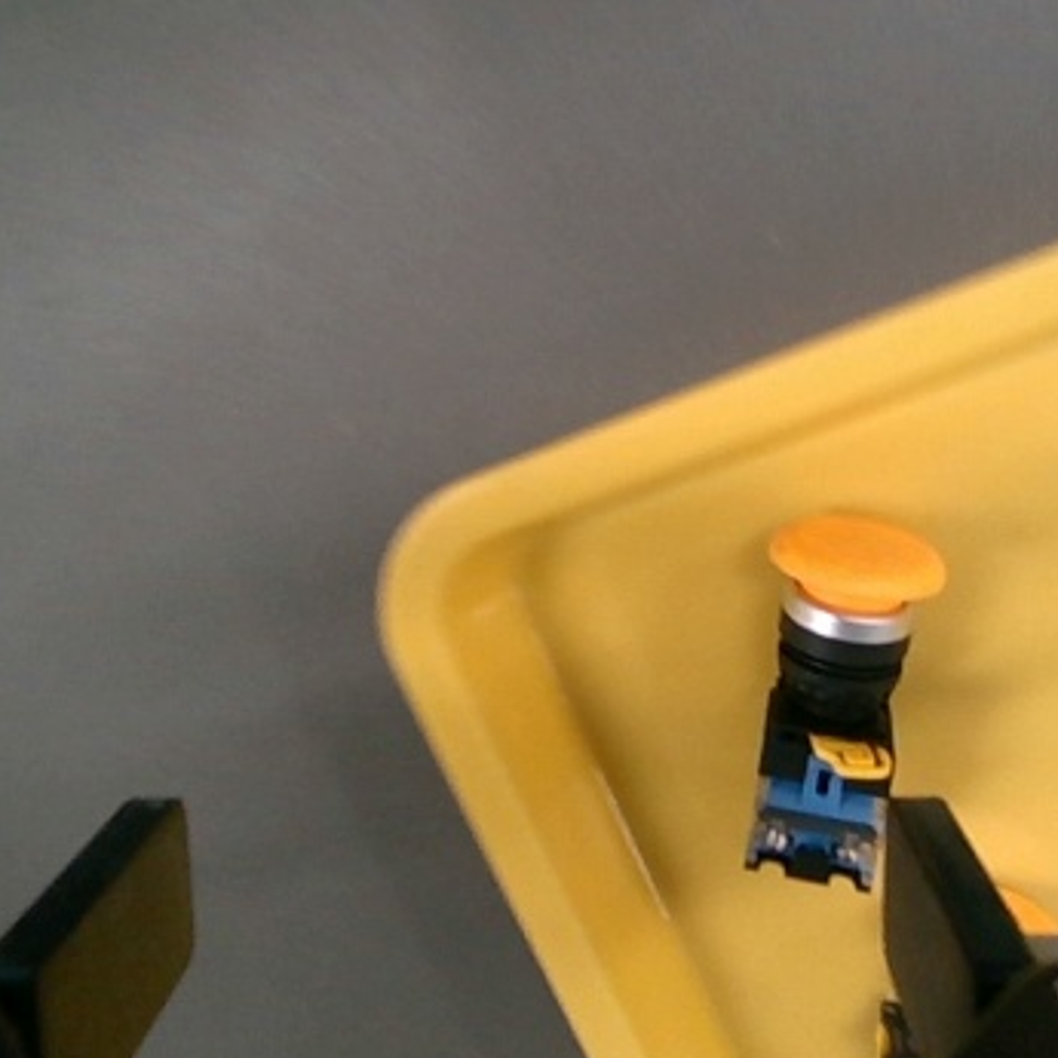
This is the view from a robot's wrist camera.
range to the yellow button @ (x=866, y=568) = 25.4 cm
the yellow button @ (x=866, y=568) aperture needed = 3.7 cm
